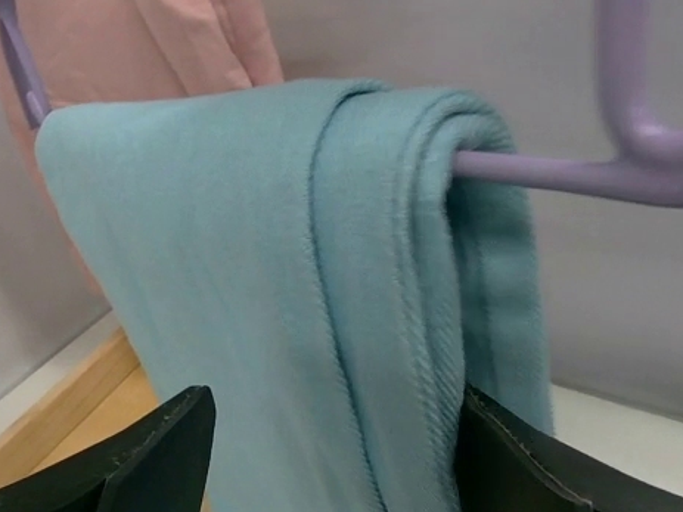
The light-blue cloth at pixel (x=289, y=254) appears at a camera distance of 122 millimetres.
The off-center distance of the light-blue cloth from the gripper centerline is 8 millimetres to the left.
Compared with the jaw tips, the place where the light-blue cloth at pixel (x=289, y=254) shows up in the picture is higher.
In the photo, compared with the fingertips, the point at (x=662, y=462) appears lower.
